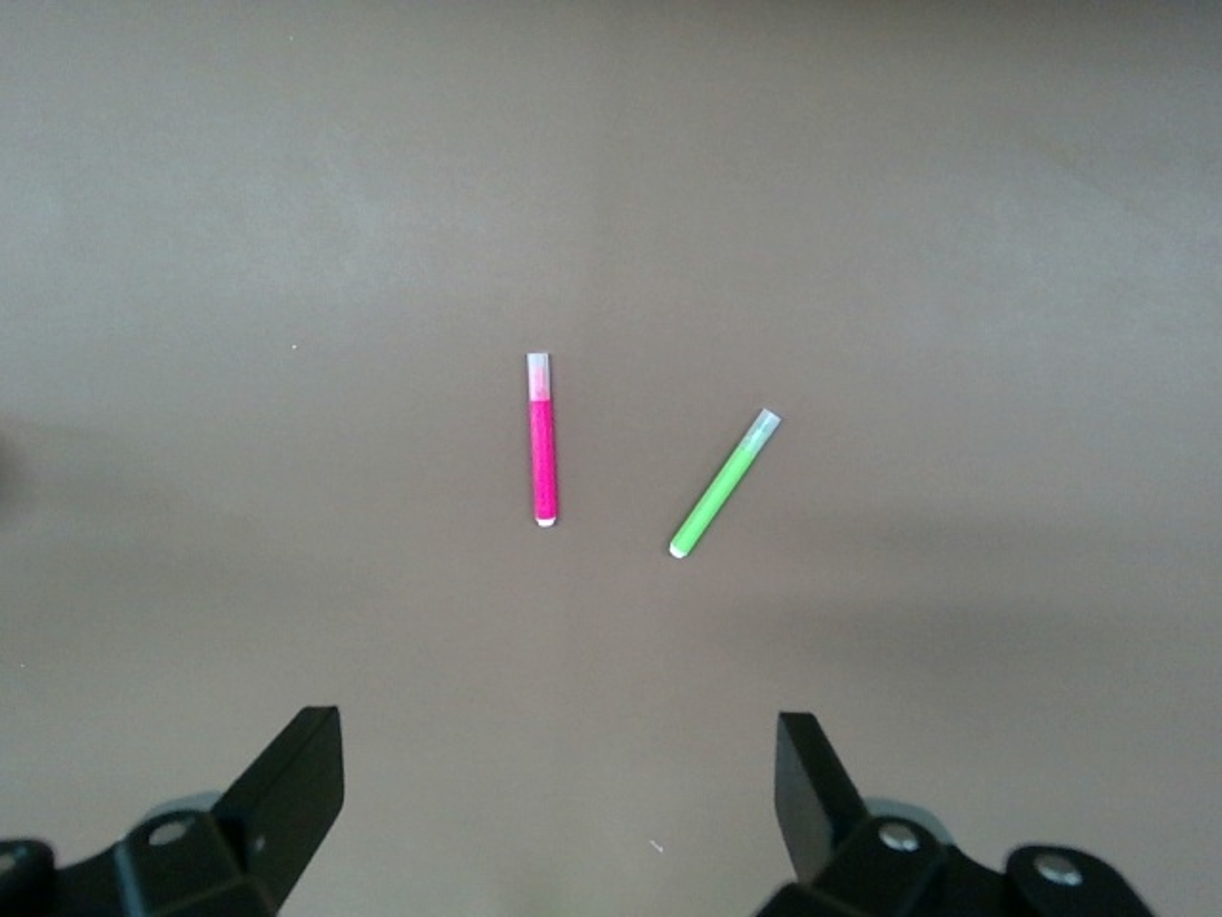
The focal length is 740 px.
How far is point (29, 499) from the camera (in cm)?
59.4
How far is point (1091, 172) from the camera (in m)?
0.526
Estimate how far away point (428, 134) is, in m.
0.538
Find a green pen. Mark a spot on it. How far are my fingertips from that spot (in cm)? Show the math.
Where the fingertips would meet: at (567, 730), depth ≈ 16.4 cm
Green pen: at (766, 425), depth ≈ 55.9 cm
Ahead = object depth − fingertip depth = 55.9 − 16.4 = 39.5 cm
Right of the fingertips ≈ 12.5 cm
Down from the fingertips ≈ -8.7 cm
Distance = √(ahead² + right² + down²) = √(39.5² + 12.5² + (-8.7)²) = 42.3 cm
